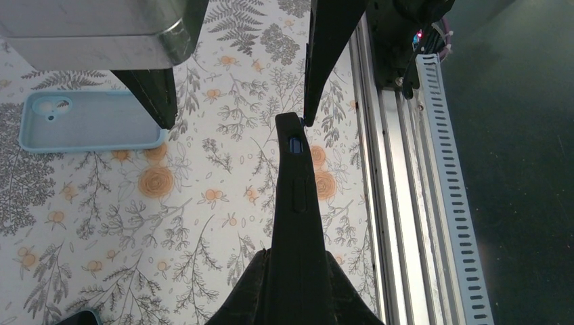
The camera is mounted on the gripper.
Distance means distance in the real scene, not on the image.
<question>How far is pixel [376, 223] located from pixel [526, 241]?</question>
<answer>224 mm</answer>
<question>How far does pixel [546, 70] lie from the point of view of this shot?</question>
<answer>524 mm</answer>
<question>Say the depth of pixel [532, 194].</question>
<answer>434 mm</answer>
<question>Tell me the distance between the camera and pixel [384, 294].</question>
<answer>356 mm</answer>
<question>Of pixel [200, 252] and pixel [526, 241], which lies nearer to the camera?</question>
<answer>pixel [200, 252]</answer>
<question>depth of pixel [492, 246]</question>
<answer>396 mm</answer>
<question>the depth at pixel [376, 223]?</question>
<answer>382 mm</answer>
